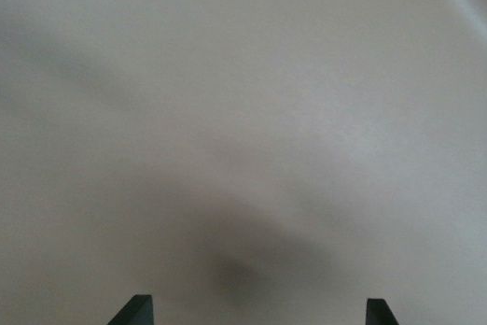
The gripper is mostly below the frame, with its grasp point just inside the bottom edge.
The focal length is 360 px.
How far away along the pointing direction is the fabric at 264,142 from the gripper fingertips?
That'd be 26.8 cm.

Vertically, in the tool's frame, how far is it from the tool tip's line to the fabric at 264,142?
It's 8.5 cm up.

